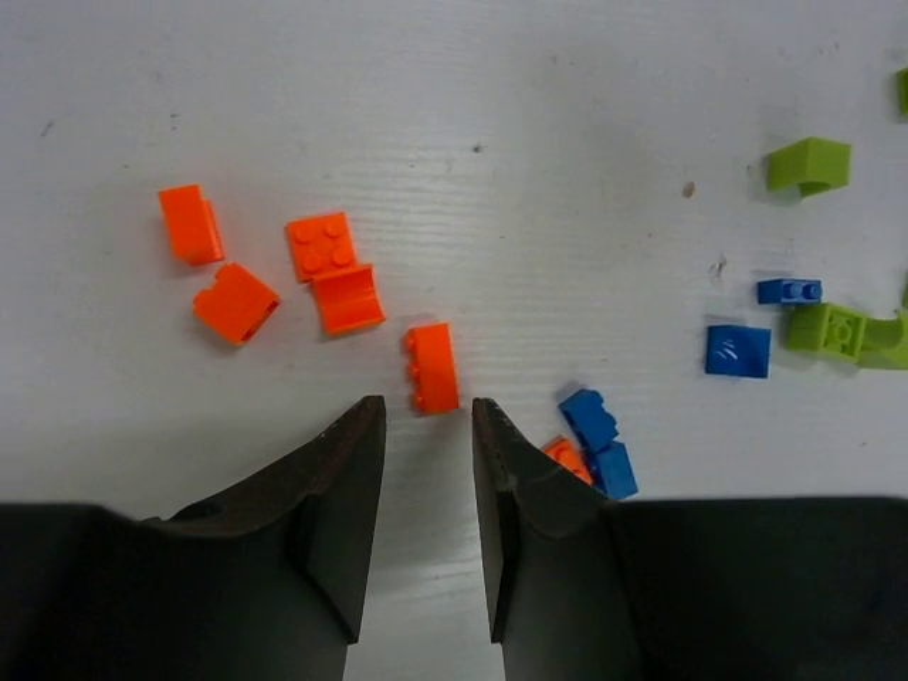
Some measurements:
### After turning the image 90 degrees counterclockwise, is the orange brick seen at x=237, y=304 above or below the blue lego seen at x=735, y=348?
Below.

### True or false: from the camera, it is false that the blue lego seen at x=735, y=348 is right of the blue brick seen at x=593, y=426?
False.

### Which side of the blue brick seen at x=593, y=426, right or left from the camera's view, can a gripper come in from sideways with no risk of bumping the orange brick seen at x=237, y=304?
Right.

